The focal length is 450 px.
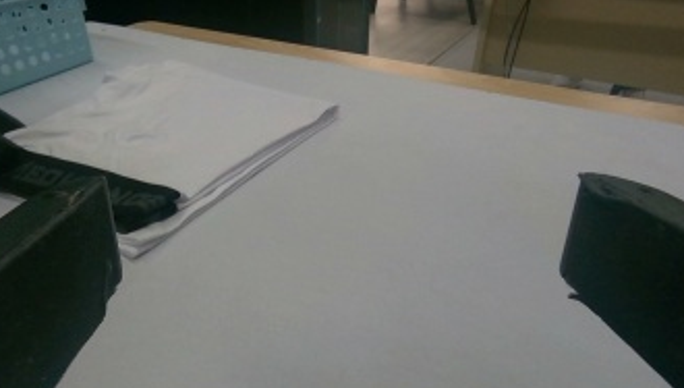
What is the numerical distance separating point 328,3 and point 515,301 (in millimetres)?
1764

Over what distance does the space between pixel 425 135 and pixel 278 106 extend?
13.1cm

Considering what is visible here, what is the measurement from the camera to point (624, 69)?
1.394 metres

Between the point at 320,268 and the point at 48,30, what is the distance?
428 millimetres

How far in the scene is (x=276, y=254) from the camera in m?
0.248

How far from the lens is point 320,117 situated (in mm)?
378

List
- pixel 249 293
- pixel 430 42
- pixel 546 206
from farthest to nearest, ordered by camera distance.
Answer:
pixel 430 42, pixel 546 206, pixel 249 293

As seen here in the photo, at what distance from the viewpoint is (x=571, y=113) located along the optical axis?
39.9 cm

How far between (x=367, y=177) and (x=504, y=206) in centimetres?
8.9

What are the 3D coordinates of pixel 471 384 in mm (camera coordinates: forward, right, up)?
(184, 52, -77)

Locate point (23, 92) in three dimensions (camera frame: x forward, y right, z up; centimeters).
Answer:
(43.5, -32.5, 10.4)

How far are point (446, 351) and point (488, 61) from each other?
4.961ft

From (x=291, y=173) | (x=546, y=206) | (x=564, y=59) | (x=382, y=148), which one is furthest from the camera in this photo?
(x=564, y=59)

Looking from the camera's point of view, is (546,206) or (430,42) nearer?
(546,206)

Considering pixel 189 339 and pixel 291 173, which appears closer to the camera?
pixel 189 339

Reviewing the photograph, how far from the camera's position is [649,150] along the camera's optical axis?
34.4 cm

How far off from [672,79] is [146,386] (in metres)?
1.611

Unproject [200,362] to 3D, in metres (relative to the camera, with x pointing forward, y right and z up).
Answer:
(0.190, -0.062, -0.073)

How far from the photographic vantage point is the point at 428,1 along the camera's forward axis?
3912 millimetres

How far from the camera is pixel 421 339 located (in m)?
0.202

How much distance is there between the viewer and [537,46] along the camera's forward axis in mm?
1462

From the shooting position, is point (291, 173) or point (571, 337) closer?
point (571, 337)

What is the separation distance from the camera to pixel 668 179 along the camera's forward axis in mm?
311
